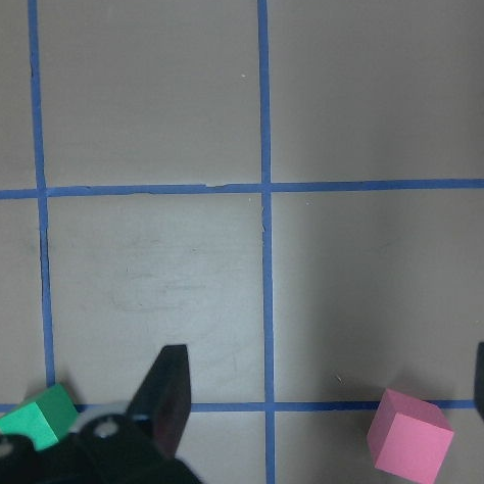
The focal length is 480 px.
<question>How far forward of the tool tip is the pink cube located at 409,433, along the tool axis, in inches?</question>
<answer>Estimated 10.4 inches.</answer>
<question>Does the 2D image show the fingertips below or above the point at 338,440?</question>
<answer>In the 2D image, the fingertips are above the point at 338,440.</answer>
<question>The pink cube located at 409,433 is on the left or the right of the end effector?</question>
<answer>Looks like right.</answer>
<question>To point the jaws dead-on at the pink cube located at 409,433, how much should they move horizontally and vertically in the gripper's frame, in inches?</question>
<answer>Move 3.6 inches right and 8.2 inches down.</answer>
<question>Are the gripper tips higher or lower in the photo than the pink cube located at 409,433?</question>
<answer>In the photo, the gripper tips appear higher than the pink cube located at 409,433.</answer>
